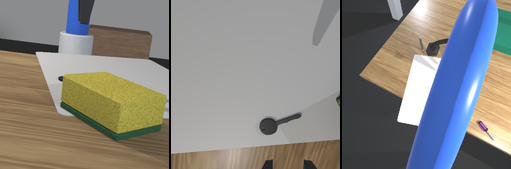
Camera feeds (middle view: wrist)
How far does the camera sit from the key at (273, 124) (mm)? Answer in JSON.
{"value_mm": 213}
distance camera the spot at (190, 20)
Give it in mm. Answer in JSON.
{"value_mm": 197}
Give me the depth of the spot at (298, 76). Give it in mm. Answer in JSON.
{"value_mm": 196}
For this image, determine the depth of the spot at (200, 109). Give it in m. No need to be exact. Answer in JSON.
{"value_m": 0.22}
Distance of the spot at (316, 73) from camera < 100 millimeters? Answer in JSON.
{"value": false}
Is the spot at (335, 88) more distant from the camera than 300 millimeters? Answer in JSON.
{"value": false}
